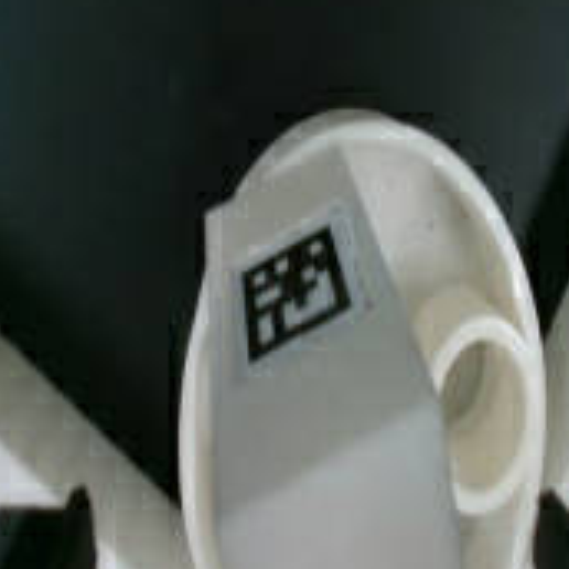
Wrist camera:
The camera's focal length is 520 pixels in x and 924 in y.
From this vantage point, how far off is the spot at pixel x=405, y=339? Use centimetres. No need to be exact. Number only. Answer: 9
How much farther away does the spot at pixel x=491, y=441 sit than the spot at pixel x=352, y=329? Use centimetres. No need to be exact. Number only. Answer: 7
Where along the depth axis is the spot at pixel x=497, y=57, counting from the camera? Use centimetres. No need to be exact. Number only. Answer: 16
